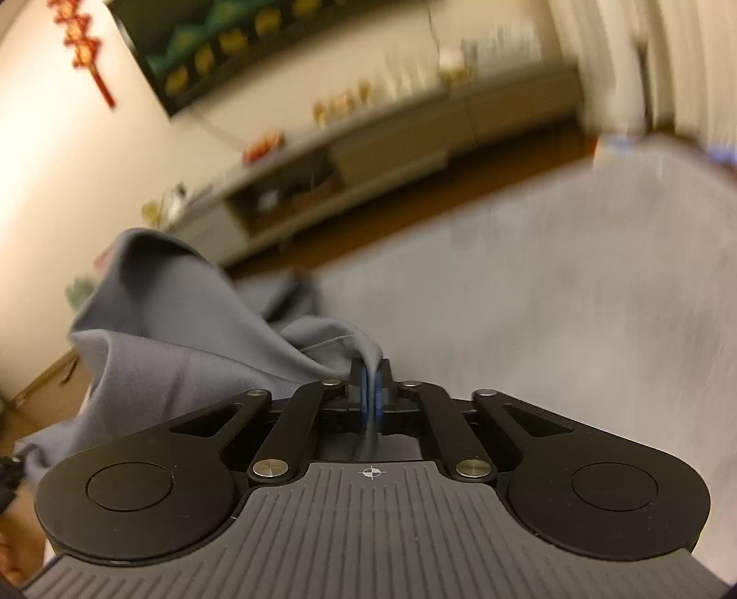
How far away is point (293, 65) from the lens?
1.25 m

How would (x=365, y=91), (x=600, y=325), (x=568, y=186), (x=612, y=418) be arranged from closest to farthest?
1. (x=612, y=418)
2. (x=600, y=325)
3. (x=568, y=186)
4. (x=365, y=91)

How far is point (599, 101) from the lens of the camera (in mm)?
1169

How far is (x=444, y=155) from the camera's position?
1290 mm

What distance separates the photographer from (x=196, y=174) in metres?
1.51

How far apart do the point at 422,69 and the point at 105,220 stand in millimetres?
1930

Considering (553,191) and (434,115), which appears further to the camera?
(434,115)

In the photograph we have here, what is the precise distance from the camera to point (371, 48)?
125.0cm

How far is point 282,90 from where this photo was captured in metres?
1.32

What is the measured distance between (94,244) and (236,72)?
56.28 inches

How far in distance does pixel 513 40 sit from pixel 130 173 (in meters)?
2.08

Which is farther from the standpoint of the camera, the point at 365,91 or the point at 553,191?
the point at 365,91

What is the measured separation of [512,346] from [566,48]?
167.5cm

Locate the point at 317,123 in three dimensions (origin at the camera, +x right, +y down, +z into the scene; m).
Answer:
(-0.282, -0.812, 1.450)

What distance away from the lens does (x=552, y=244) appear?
342 millimetres

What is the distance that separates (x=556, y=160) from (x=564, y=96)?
0.31m

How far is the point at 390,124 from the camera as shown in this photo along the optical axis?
1.20 metres

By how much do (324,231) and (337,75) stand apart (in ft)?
2.51

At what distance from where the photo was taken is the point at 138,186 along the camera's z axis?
147.3 cm

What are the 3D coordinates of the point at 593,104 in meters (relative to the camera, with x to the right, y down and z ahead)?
(1.035, -0.918, 1.201)

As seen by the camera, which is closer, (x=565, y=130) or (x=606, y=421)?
(x=606, y=421)

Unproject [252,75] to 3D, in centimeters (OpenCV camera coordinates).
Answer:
(-56.1, -99.4, 123.6)

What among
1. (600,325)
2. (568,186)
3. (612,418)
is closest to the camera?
(612,418)
